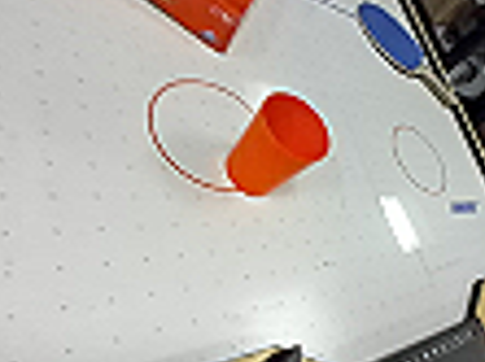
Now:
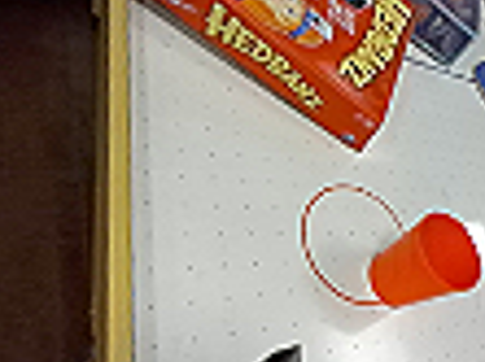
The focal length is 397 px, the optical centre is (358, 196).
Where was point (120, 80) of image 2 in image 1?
out of view
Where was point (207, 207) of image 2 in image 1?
[27, 72]
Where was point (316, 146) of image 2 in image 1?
[171, 39]
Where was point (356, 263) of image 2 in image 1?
[211, 152]
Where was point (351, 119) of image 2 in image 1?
[208, 13]
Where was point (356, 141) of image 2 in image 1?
[217, 42]
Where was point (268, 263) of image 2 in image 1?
[103, 138]
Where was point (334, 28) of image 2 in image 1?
out of view
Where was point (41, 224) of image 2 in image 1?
out of view
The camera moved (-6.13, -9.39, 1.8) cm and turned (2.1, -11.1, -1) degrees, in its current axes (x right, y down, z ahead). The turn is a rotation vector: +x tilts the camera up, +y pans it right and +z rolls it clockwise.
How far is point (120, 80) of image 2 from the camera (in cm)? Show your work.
Match in image 1: out of view, so can't triangulate
Estimated depth ≈ 31.2 cm
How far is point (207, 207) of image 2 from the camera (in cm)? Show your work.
Match in image 1: (27, 72)
Lens distortion: small
With the camera's turn undone = (27, 72) rotated by (-2.1, 11.1, 1) degrees = (145, 98)
Parallax in y = 98 − 207 = -109 px
Pixels from centre = 98 − 196 = -98 px
Depth = (focal length × move down − pixels from centre × move ahead) ÷ parallax = (397 × (-9.39) − (-98) × 1.8) ÷ (-109) = (-3727.83 − (-176.4)) ÷ (-109) = -3551.43 ÷ (-109) = 32.6 cm
